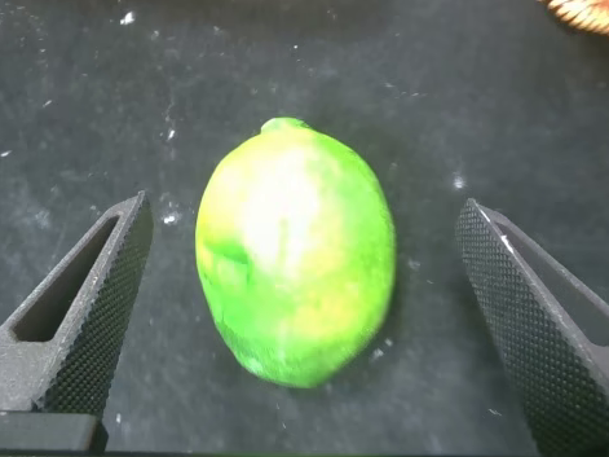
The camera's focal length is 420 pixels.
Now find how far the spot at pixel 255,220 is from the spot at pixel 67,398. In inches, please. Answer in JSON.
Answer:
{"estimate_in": 2.3}
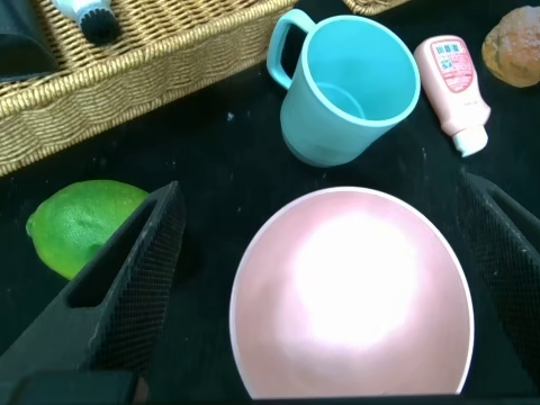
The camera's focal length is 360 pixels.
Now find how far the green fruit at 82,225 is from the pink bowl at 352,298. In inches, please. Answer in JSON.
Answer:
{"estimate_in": 7.4}
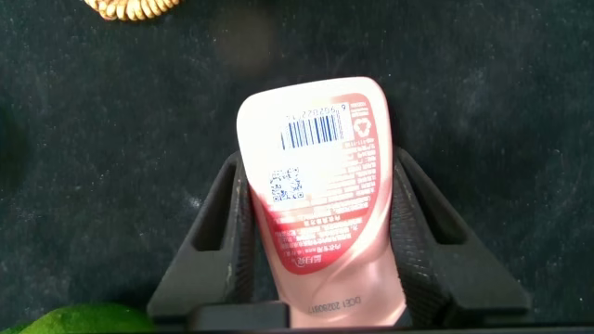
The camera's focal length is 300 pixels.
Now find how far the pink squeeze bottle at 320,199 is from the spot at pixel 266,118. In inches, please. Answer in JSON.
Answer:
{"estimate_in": 1.2}
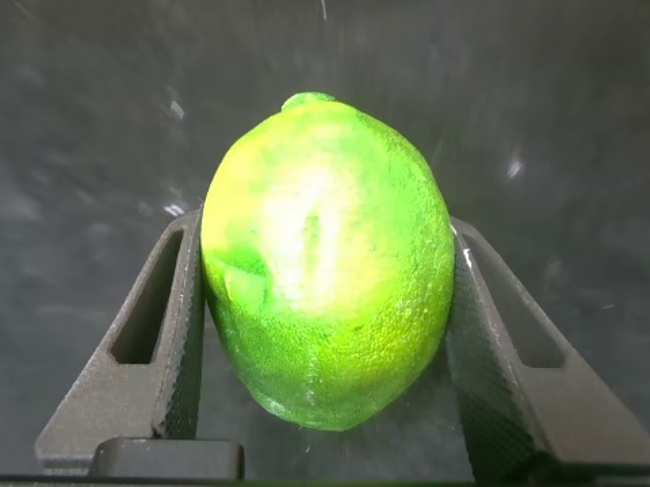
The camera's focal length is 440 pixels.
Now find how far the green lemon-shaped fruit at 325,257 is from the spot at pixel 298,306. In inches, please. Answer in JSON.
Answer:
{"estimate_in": 0.4}
